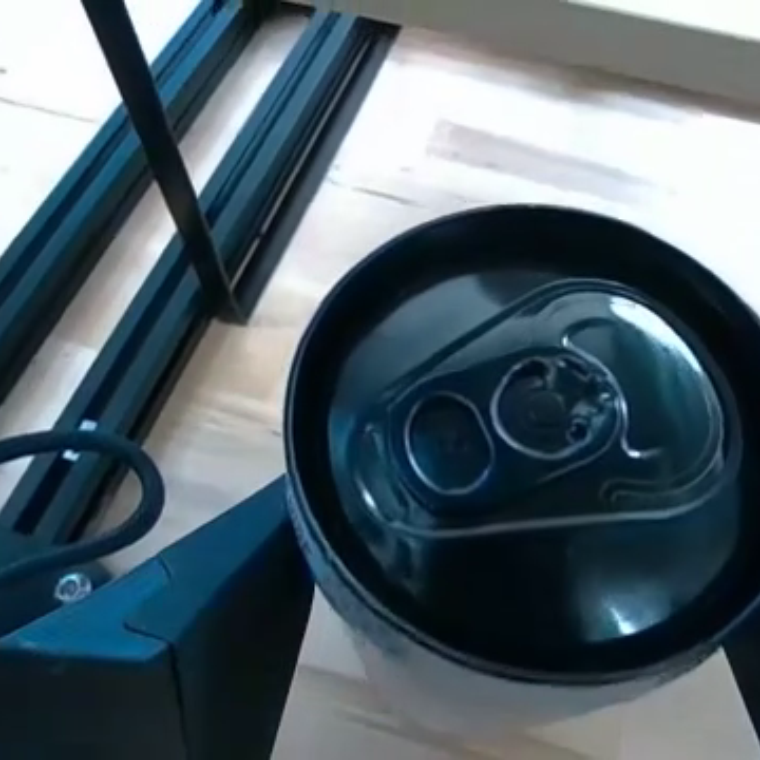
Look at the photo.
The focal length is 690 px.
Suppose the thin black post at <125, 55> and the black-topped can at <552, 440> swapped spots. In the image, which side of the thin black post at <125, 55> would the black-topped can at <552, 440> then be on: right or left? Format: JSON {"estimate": "left"}
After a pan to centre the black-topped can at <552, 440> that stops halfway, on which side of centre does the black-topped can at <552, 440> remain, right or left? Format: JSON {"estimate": "right"}
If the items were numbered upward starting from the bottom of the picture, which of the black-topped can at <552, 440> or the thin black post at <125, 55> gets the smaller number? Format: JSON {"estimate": "the black-topped can"}
